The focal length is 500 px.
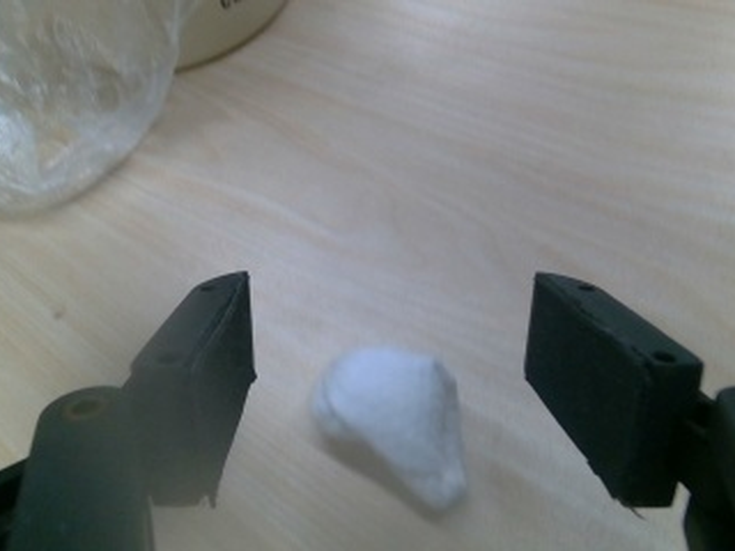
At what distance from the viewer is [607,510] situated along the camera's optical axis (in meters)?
0.130

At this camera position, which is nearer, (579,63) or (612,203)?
(612,203)

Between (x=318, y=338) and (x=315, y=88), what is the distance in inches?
4.93

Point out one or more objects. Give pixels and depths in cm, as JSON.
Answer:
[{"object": "bag", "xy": [49, 97], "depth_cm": 23.3}, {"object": "small white crumpled wad", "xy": [398, 416], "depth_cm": 12.7}]

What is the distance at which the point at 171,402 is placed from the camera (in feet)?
0.220

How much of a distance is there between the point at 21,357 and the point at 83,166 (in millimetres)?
83

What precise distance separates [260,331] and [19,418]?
0.087m

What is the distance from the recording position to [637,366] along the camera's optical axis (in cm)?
7.1

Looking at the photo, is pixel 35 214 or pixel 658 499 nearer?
pixel 658 499

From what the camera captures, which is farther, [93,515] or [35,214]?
[35,214]

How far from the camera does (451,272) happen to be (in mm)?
171

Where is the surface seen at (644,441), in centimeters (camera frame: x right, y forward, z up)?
(3.9, 7.3, -2.4)

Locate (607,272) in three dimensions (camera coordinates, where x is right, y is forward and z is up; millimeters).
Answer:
(77, 164, 1)

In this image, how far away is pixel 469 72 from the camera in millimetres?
221

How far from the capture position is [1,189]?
20.2cm

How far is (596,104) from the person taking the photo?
202 mm

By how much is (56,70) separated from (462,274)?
0.219 meters

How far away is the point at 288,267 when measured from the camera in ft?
0.592
